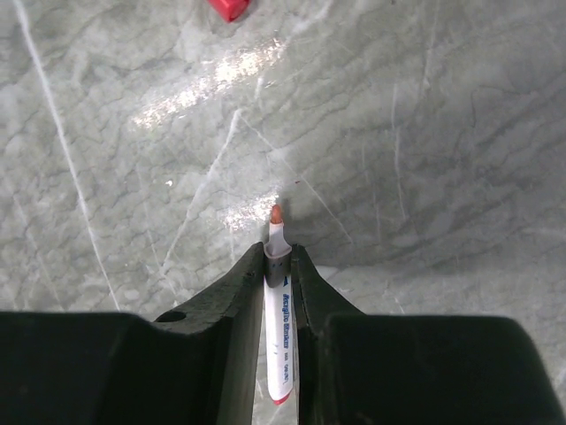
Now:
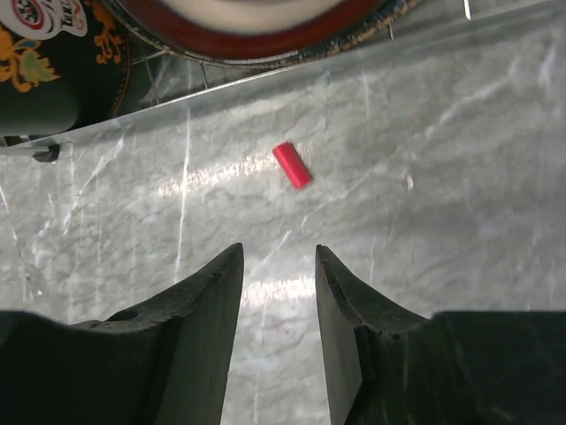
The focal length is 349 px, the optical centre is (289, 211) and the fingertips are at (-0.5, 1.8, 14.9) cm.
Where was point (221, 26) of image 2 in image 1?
out of view
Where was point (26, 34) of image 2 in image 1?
out of view
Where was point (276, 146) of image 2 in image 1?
out of view
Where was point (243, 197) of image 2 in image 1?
[143, 65]
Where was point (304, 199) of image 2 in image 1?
[249, 40]
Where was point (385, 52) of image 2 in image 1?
out of view
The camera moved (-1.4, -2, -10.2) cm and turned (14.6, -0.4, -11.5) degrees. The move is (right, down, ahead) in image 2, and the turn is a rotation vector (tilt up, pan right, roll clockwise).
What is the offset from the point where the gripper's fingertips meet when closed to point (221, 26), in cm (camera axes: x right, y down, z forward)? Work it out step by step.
Match in image 1: out of view, so can't triangulate
Estimated depth ≈ 18.3 cm
Right of the camera = (x - centre x) * depth / focal length = (221 - 289) * 18.3 / 349 = -3.6 cm
Down from the camera = (y - centre y) * depth / focal length = (26 - 211) * 18.3 / 349 = -9.7 cm
Offset = (right, down, depth) - fingertips = (-3.6, -9.7, 18.3) - (-0.5, 1.8, 14.9) = (-3.1, -11.5, 3.4) cm
Between the fingers? no
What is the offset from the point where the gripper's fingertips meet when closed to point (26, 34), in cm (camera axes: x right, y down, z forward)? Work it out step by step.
Match in image 1: out of view, so can't triangulate
Estimated depth ≈ 15.8 cm
Right of the camera ≈ -12.1 cm
Down from the camera ≈ -8.1 cm
Offset = (right, down, depth) - fingertips = (-12.1, -8.1, 15.8) - (-0.5, 1.8, 14.9) = (-11.6, -9.9, 0.9) cm
Between the fingers? no
